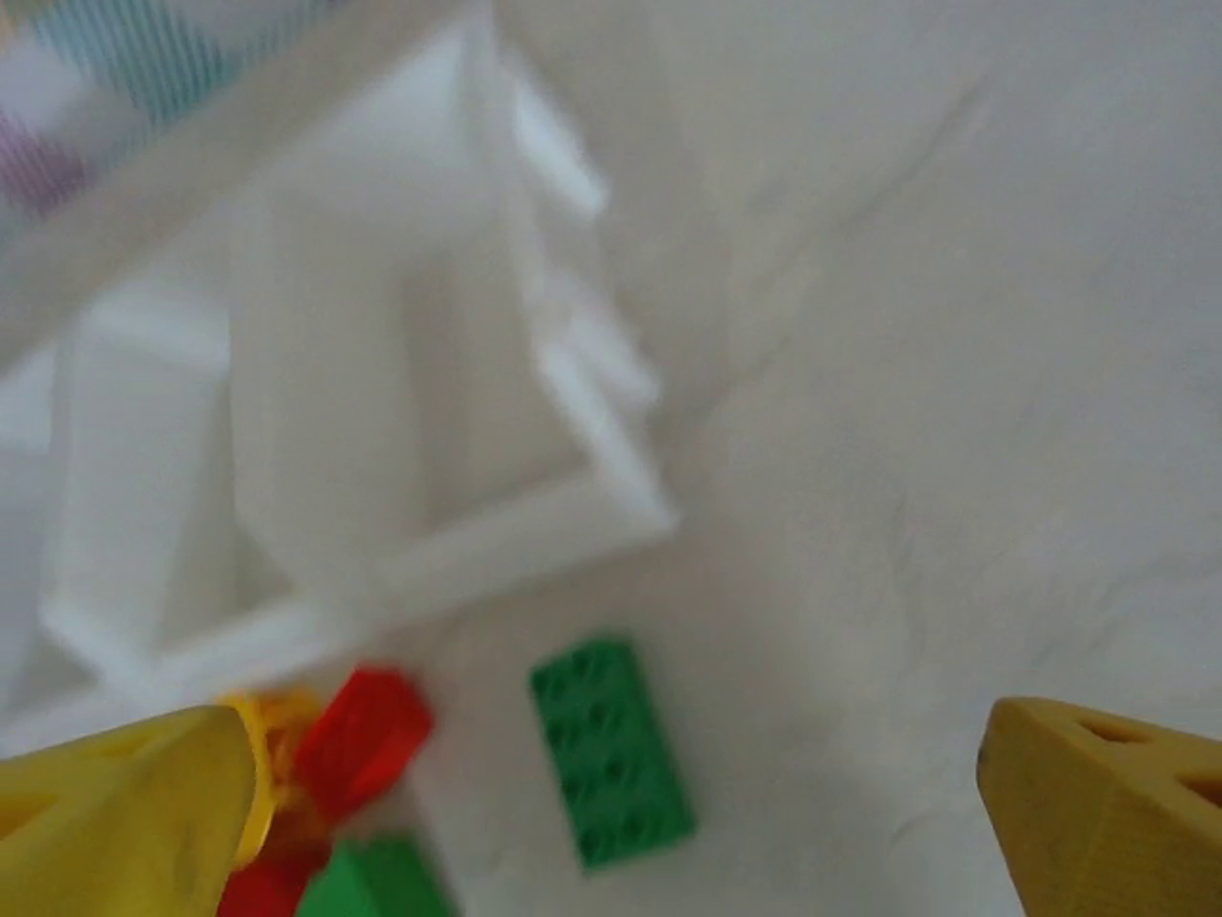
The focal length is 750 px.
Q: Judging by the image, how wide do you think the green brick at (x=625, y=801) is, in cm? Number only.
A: 3.5
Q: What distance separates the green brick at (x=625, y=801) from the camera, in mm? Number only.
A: 219
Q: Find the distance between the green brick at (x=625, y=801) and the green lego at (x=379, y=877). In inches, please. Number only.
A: 3.8
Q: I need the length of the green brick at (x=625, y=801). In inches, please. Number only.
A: 2.4
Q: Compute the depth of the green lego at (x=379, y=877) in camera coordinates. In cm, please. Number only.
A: 24.9
